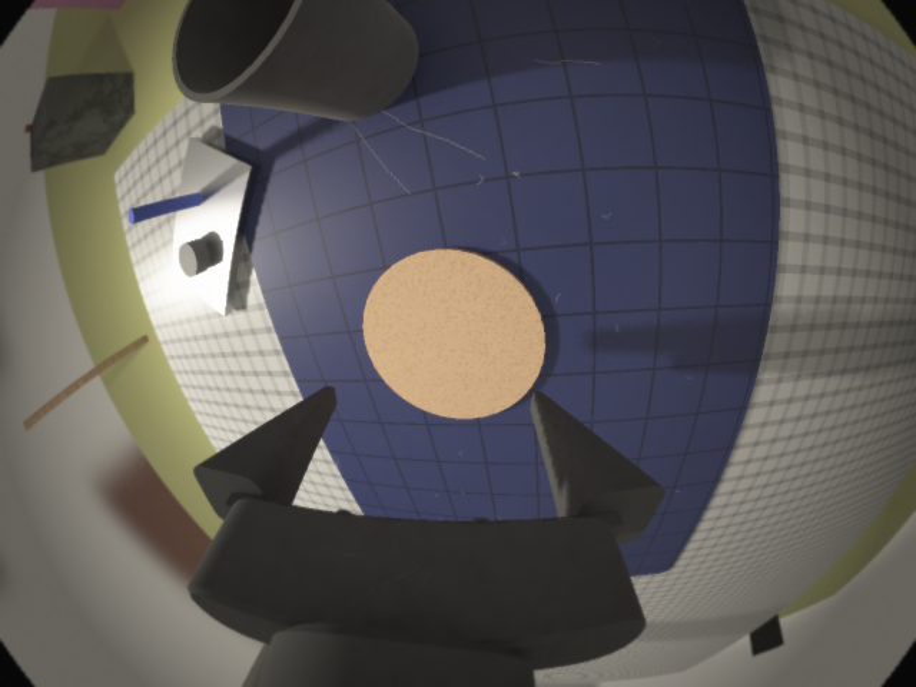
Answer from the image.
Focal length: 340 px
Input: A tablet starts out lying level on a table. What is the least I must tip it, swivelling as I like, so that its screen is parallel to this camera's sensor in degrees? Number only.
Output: 30
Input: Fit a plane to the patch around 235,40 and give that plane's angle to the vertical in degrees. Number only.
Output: 0
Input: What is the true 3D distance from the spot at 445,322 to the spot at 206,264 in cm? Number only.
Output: 18
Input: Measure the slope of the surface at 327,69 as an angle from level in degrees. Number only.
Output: 90
